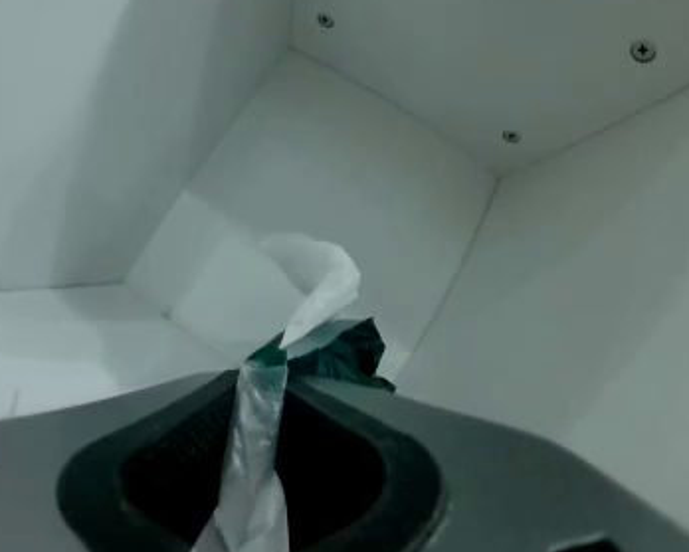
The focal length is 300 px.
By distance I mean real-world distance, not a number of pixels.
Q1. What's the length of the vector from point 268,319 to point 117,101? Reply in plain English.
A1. Taking depth into account, point 268,319 and point 117,101 are 19.3 cm apart.

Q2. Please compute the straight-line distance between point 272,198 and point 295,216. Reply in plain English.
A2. Between point 272,198 and point 295,216, the distance is 2.5 cm.

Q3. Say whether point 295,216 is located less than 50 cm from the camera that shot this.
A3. yep

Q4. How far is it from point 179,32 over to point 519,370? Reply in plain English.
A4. The vector from point 179,32 to point 519,370 has a length of 25.8 cm.

